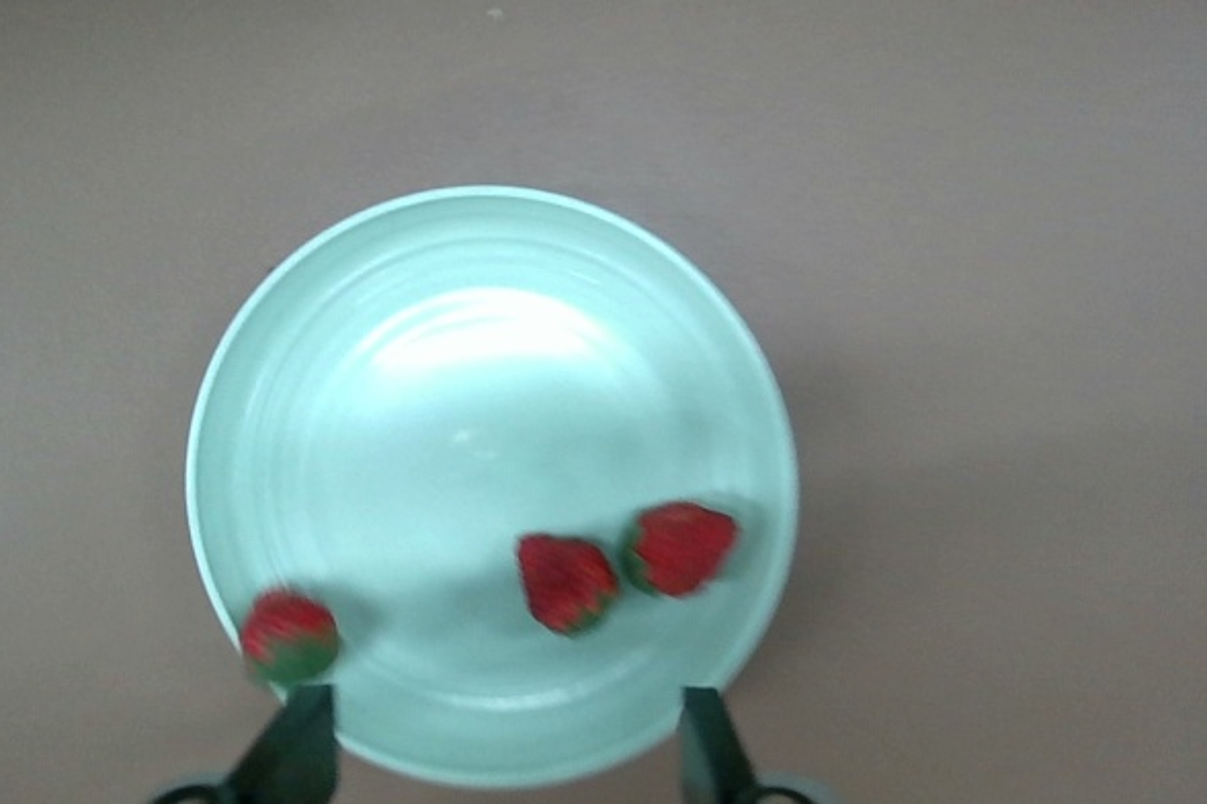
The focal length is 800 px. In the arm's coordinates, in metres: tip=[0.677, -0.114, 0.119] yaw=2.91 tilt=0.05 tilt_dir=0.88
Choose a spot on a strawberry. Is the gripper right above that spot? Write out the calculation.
Strawberry: at (572, 585)
Going straight down, the gripper lands at: (532, 569)
Offset right in the image ≈ 0.013 m
Offset up in the image ≈ -0.004 m
Image right, in the arm's axes = (cos(yaw), sin(yaw)) = (cos(2.91), sin(2.91)) = (-0.973, 0.230)
Image up, in the arm's axes = (-sin(yaw), cos(yaw)) = (-0.230, -0.973)
Move = offset right * image right + offset up * image up = 0.013 * (-0.973, 0.230) + (-0.004) * (-0.230, -0.973) = (-0.012, 0.007) m
New position = tip + move = (0.677, -0.114) + (-0.012, 0.007) = (0.665, -0.107) m
Length of the move = sqrt((-0.012)^2 + 0.007^2) = 0.014 m
Lined up (within 0.02 m)? 0.014 < 0.02, so yes
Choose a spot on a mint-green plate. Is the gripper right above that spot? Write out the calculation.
Mint-green plate: at (476, 368)
Going straight down, the gripper lands at: (532, 569)
Offset right in the image ≈ -0.019 m
Offset up in the image ≈ 0.065 m
Image right, in the arm's axes = (cos(yaw), sin(yaw)) = (cos(2.91), sin(2.91)) = (-0.973, 0.230)
Image up, in the arm's axes = (-sin(yaw), cos(yaw)) = (-0.230, -0.973)
Move = offset right * image right + offset up * image up = -0.019 * (-0.973, 0.230) + 0.065 * (-0.230, -0.973) = (0.004, -0.068) m
New position = tip + move = (0.677, -0.114) + (0.004, -0.068) = (0.681, -0.182) m
Length of the move = sqrt(0.004^2 + (-0.068)^2) = 0.068 m
Lined up (within 0.02 m)? 0.068 >= 0.02, so no
